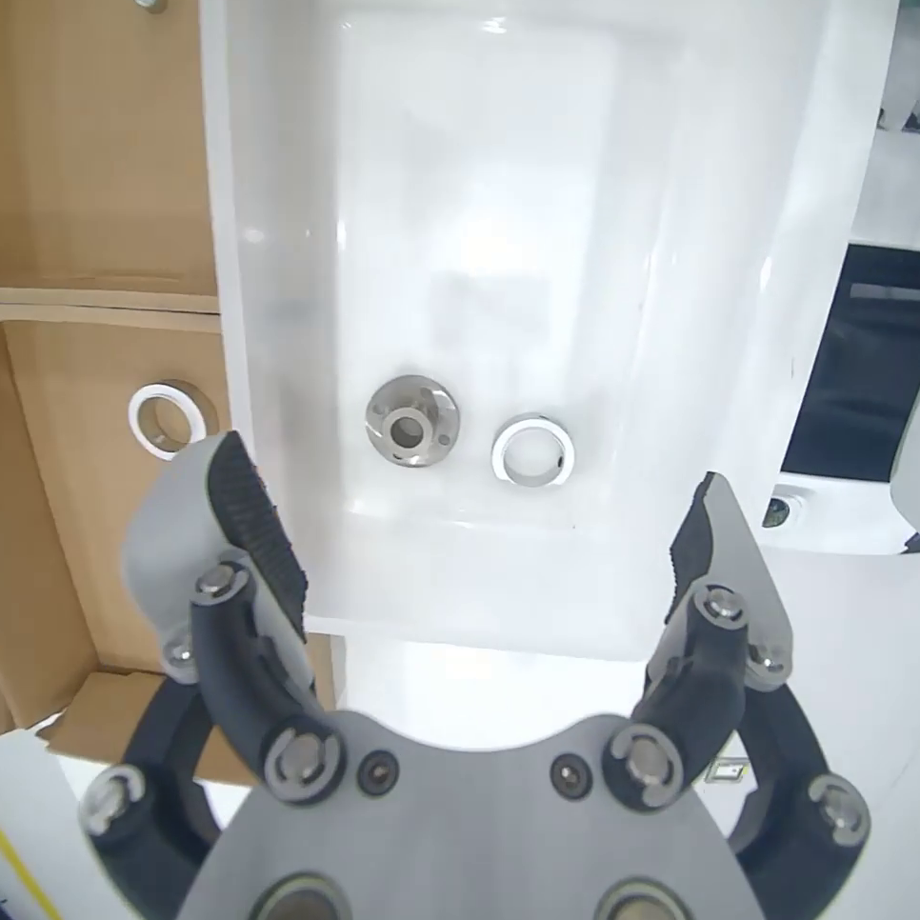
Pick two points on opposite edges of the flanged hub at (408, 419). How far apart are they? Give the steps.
True size ≈ 5.5 cm
Opposite edges: (372, 395), (451, 448)
Size in pixels = sqrt((451 - 372)^2 + (448 - 395)^2) = 95 px
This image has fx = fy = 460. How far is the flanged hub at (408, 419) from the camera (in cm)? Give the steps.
Distance from the camera = focal length * true size / size in pixels = 460 * 5.5 / 95 = 26.6 cm
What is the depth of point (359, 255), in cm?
24.4
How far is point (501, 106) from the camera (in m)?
0.217
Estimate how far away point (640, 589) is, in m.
0.298
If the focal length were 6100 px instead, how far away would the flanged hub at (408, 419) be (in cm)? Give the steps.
Distance from the camera = focal length * true size / size in pixels = 6100 * 5.5 / 95 = 353.2 cm
